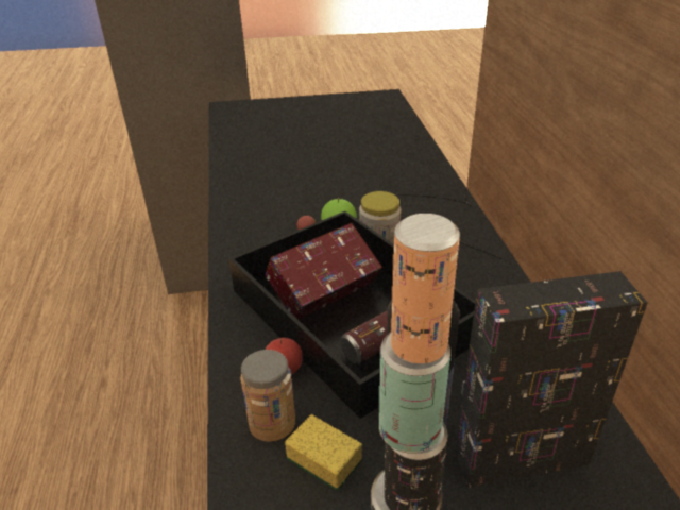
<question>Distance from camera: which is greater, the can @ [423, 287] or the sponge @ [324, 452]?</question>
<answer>The sponge.</answer>
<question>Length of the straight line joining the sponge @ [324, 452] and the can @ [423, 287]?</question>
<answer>0.397 m.</answer>
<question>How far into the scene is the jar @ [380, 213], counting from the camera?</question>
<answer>1.180 m.</answer>
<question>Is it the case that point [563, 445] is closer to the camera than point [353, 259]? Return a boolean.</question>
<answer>True</answer>
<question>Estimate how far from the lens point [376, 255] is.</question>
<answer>1.171 m.</answer>
